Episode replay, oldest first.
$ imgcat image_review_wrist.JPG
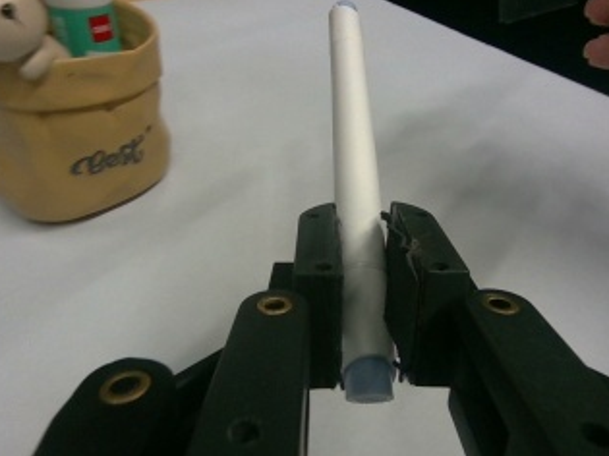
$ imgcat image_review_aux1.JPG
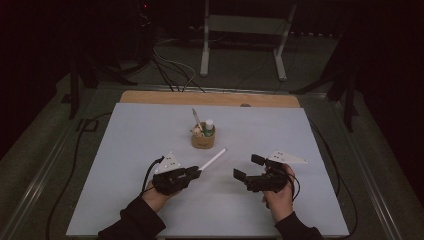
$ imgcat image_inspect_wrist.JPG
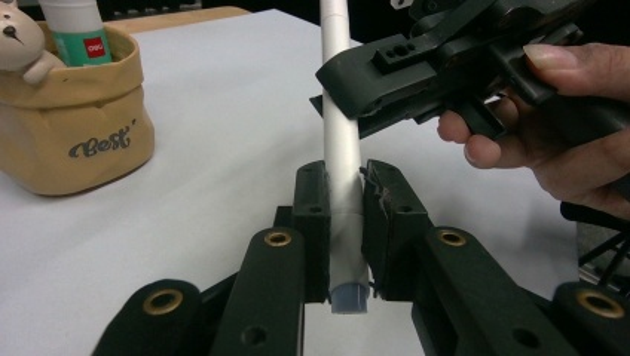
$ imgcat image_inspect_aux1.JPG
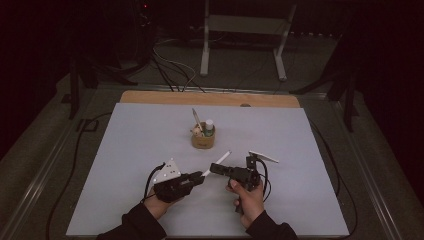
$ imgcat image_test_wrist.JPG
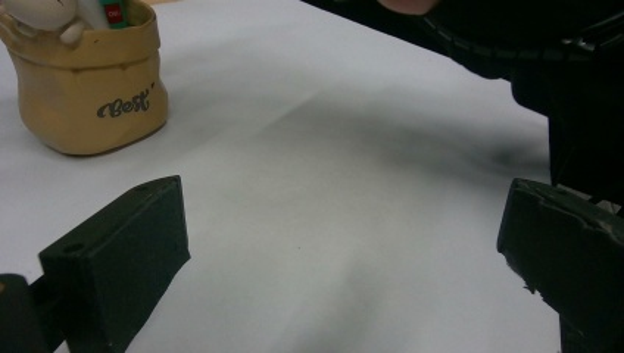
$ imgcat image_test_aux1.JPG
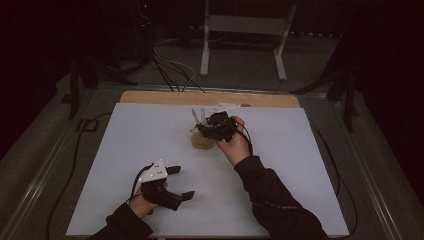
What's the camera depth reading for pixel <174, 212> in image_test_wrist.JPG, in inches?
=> 3.3 in
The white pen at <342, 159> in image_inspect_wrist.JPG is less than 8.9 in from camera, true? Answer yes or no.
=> Yes
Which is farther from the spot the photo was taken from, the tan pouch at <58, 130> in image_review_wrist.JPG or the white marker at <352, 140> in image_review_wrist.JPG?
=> The tan pouch
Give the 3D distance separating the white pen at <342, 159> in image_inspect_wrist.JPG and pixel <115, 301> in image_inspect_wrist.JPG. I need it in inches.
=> 5.3 in
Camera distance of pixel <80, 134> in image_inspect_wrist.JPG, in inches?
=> 6.8 in
